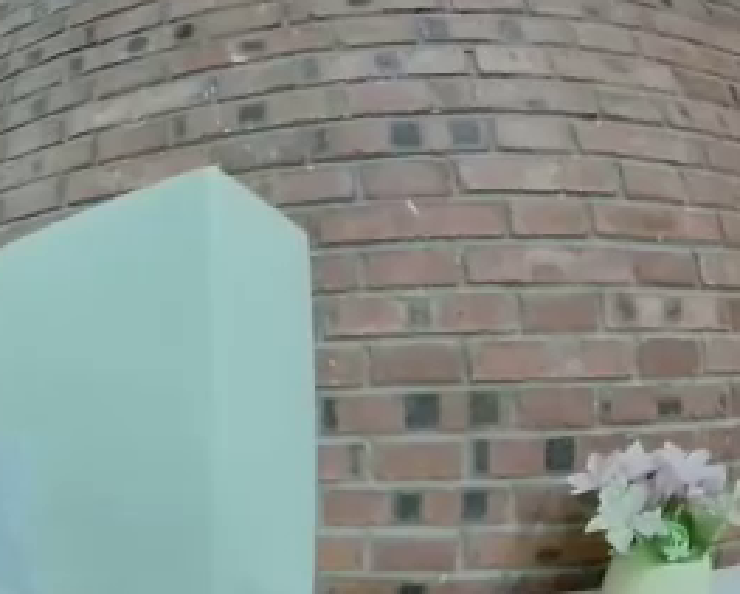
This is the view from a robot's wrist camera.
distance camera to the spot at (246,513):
3.7 in
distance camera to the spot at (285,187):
22.3 in
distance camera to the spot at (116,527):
3.4 in
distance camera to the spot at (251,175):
22.3 in
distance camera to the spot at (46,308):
4.0 in
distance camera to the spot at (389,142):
23.4 in
